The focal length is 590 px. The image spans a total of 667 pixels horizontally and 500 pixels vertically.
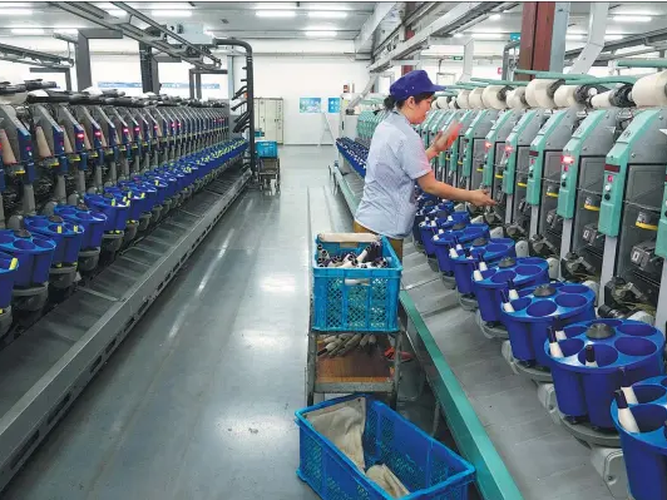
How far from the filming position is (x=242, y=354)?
4454mm

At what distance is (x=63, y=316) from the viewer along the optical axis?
4.09m

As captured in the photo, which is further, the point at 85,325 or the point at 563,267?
the point at 85,325

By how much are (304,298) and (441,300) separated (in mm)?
1765

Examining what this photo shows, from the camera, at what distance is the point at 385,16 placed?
41.0ft

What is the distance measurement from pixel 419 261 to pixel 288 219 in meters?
4.53

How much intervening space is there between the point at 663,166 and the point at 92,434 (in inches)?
126

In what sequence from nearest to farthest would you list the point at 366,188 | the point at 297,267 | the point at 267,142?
the point at 366,188
the point at 297,267
the point at 267,142

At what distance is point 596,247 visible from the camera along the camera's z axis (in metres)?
3.10

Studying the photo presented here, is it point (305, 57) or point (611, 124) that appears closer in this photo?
point (611, 124)

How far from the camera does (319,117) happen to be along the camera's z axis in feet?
80.9

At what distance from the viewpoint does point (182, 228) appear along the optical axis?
713 cm

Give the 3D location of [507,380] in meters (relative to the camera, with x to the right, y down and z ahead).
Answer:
(0.89, 0.67, 3.07)

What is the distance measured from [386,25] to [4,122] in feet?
40.1

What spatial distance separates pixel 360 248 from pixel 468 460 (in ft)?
4.73

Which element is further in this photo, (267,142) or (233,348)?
(267,142)

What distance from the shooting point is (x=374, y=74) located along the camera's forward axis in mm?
12798

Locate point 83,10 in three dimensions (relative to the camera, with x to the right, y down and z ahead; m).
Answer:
(-2.38, -2.28, 5.61)

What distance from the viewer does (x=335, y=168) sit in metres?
13.4

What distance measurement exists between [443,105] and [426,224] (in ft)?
10.9

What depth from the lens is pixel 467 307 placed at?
3490 mm

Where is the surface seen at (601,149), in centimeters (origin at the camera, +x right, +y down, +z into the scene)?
(137, -51, 308)

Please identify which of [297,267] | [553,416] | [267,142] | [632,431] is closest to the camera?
[632,431]
